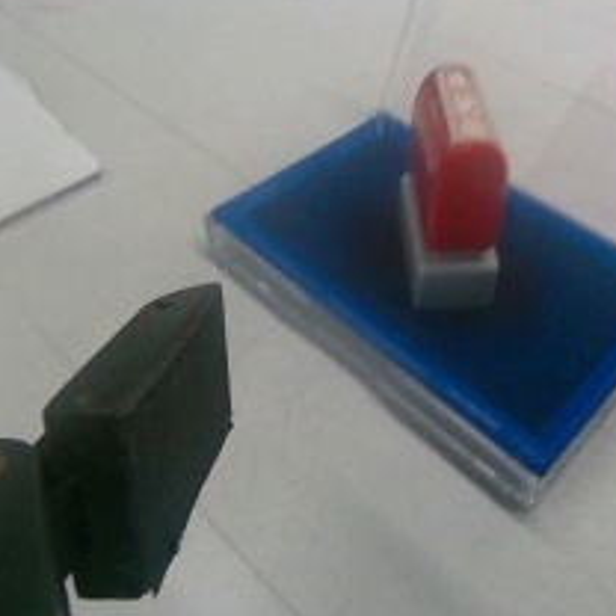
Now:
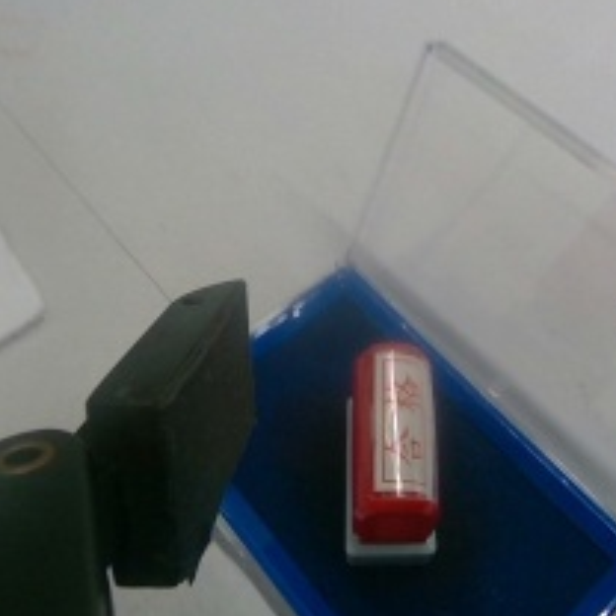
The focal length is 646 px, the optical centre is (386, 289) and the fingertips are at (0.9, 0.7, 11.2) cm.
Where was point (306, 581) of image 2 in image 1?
[376, 320]
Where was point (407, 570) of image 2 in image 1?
[469, 311]
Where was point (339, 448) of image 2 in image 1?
[391, 230]
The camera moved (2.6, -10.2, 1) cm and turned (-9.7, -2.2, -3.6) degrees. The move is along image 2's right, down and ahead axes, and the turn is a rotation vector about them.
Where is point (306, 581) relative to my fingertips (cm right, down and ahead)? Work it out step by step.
In image 1: (376, 320)
Lens distortion: small
Without the rotation = (376, 320) rotated by (9.7, 2.2, 3.6) degrees = (402, 210)
Shift in y = 210 − 581 = -371 px
Pixels from centre = 210 − 289 = -79 px
Depth = (focal length × move down − pixels from centre × move ahead) ÷ shift = (646 × (-10.2) − (-79) × 1) ÷ (-371) = (-6589.2 − (-79)) ÷ (-371) = -6510.2 ÷ (-371) = 17.5 cm
Right of the camera = (x − centre x) × depth ÷ focal length = (306 − 386) × 17.5 ÷ 646 = -2.2 cm
Down from the camera = (y − centre y) × depth ÷ focal length = (581 − 289) × 17.5 ÷ 646 = 7.9 cm
Offset = (right, down, depth) − fingertips = (-2.2, 7.9, 17.5) − (0.9, 0.7, 11.2) = (-3.1, 7.2, 6.3) cm
Between the fingers? no
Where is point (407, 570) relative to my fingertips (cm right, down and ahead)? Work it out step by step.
In image 1: (469, 311)
Lens distortion: small
Without the rotation = (469, 311) rotated by (9.7, 2.2, 3.6) degrees = (497, 207)
Shift in y = 207 − 570 = -363 px
Pixels from centre = 207 − 289 = -82 px
Depth = (focal length × move down − pixels from centre × move ahead) ÷ shift = (646 × (-10.2) − (-82) × 1) ÷ (-363) = (-6589.2 − (-82)) ÷ (-363) = -6507.2 ÷ (-363) = 17.9 cm
Right of the camera = (x − centre x) × depth ÷ focal length = (407 − 386) × 17.9 ÷ 646 = 0.6 cm
Down from the camera = (y − centre y) × depth ÷ focal length = (570 − 289) × 17.9 ÷ 646 = 7.8 cm
Offset = (right, down, depth) − fingertips = (0.6, 7.8, 17.9) − (0.9, 0.7, 11.2) = (-0.3, 7.1, 6.7) cm
Between the fingers? no
